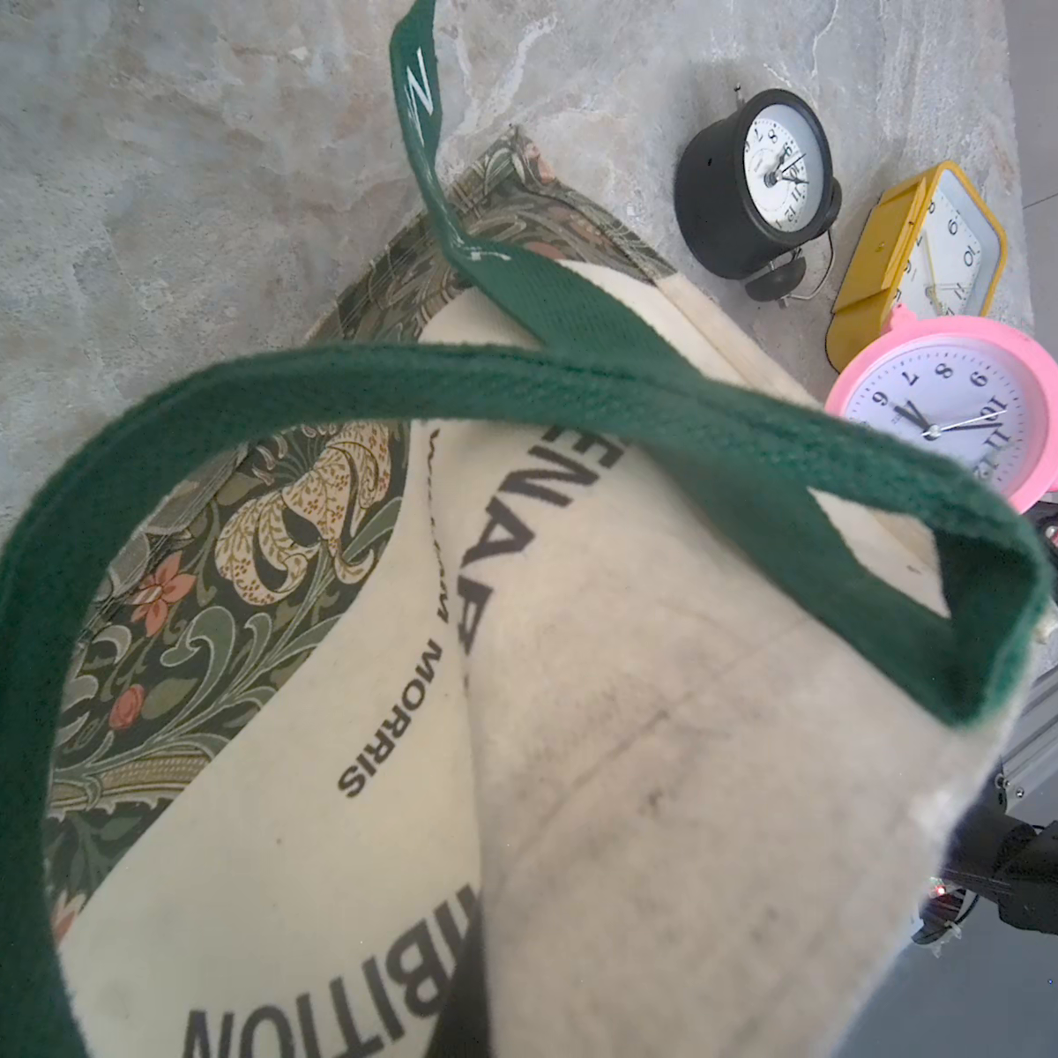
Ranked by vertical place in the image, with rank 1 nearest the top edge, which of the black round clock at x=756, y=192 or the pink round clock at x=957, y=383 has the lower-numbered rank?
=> The black round clock
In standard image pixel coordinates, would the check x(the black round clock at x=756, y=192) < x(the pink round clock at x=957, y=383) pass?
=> Yes
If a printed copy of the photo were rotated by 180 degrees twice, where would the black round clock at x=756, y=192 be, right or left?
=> Right
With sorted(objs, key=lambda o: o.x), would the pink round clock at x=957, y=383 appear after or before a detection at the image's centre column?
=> After
